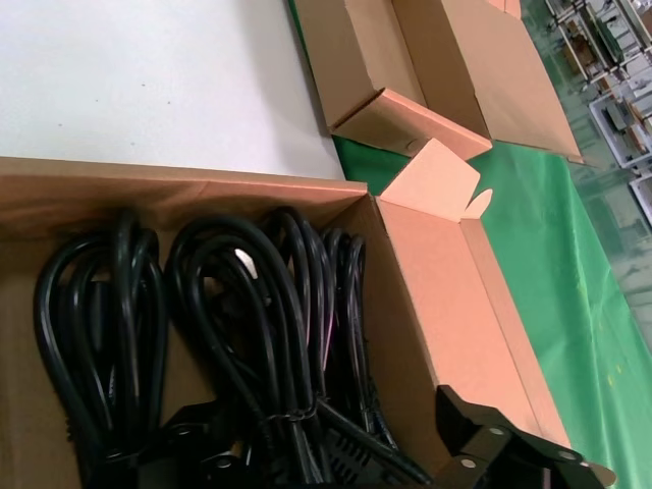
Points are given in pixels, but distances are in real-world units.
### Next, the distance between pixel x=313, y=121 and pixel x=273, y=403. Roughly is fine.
0.21 m

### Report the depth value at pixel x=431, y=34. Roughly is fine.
0.43 m

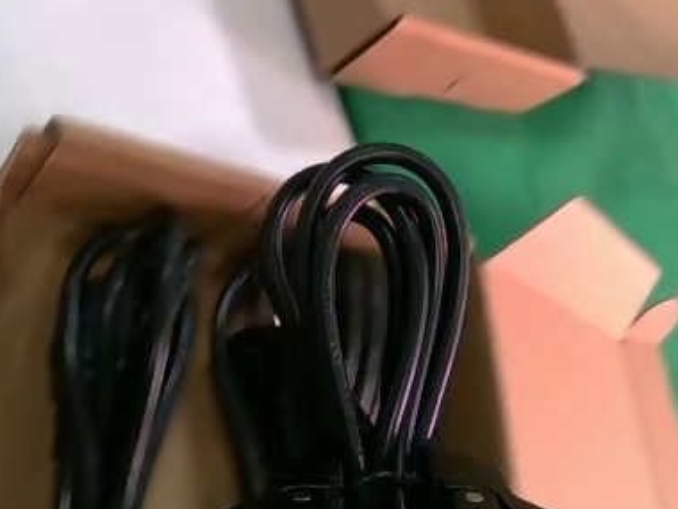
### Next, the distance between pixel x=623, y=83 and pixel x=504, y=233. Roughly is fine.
0.26 m

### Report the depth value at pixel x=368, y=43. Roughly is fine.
0.32 m

